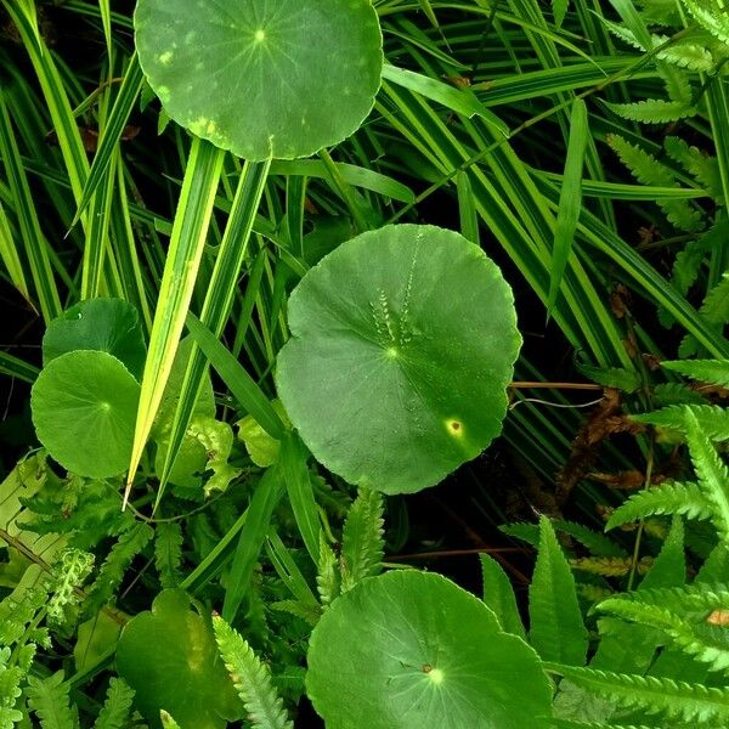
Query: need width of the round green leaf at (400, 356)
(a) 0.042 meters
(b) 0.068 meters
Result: (b)
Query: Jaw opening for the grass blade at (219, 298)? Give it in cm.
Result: 0.8 centimeters
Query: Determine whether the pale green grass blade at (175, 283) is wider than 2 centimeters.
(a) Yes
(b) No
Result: (b)
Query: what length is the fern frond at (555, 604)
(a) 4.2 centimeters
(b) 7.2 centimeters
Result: (a)
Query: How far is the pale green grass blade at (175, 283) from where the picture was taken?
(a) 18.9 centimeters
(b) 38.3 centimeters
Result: (b)
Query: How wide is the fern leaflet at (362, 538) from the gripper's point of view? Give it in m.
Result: 0.013 meters
